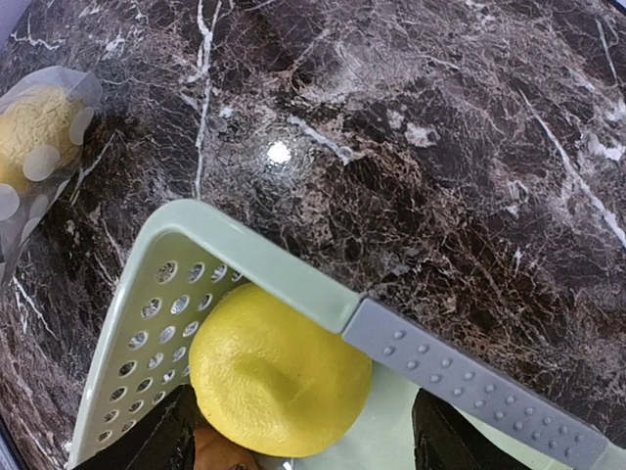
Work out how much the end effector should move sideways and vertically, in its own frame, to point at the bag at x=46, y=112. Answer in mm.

Left by 180 millimeters, up by 89 millimeters.

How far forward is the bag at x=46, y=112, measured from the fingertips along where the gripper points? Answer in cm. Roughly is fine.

~13 centimeters.

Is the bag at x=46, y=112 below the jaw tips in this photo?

No.

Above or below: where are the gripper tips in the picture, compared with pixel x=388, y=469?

Above.

